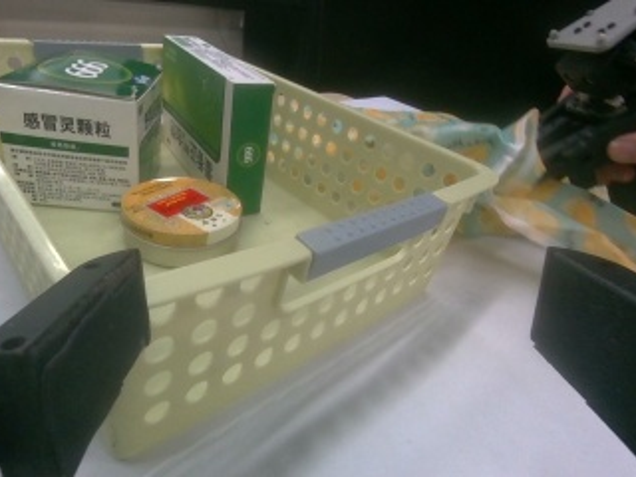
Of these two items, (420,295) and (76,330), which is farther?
(420,295)

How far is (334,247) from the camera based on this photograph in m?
0.137

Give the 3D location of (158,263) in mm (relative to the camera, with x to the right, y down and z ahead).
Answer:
(-89, 14, 235)

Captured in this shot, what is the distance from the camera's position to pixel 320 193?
1.050 ft

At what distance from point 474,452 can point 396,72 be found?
3.308 ft

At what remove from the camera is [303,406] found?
7.19 inches

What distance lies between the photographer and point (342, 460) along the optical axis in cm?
16.6

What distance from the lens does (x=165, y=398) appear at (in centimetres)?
14.0

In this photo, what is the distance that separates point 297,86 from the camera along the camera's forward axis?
315mm

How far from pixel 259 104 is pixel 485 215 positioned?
0.601 feet

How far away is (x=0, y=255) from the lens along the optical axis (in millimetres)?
223

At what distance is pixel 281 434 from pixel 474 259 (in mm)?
203

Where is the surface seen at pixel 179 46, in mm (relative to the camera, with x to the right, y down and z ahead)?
(-101, -140, 310)

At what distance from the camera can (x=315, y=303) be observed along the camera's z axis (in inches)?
6.77

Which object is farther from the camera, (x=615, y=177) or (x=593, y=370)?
(x=615, y=177)

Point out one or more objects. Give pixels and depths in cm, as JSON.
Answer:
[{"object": "basket", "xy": [275, 299], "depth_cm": 14.9}]

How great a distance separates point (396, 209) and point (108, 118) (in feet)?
0.583

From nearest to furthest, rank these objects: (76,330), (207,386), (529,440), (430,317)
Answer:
(76,330), (207,386), (529,440), (430,317)
